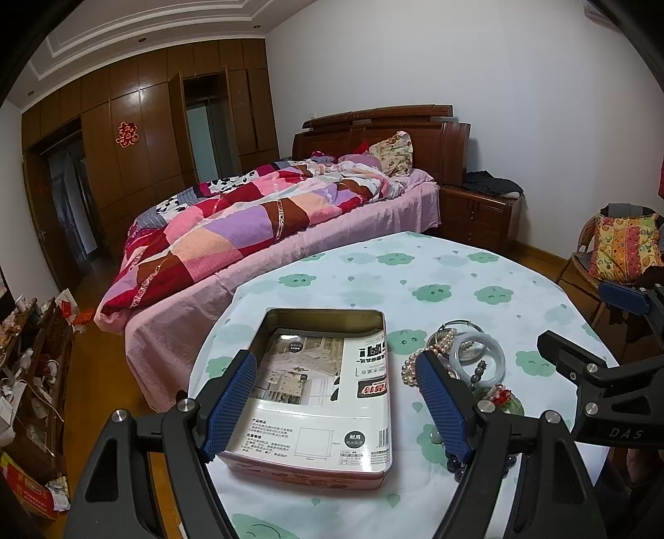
Of the point at [472, 188] and the point at [177, 149], which lies nearer to the camera?
Answer:
point at [472, 188]
Of the point at [204, 148] and the point at [445, 187], which lies nearer to the camera?
Answer:
point at [445, 187]
What distance separates the point at [470, 131] from the point at [177, 149]? Measure in metres. Digits only.
Answer:
3.13
I'd like the distance from the camera to the point at [514, 171]. Measure in metres. Digits only.
Answer:
1.35
What's the depth to the point at [470, 131]? Measure in metres. Digits only.
Answer:
1.44
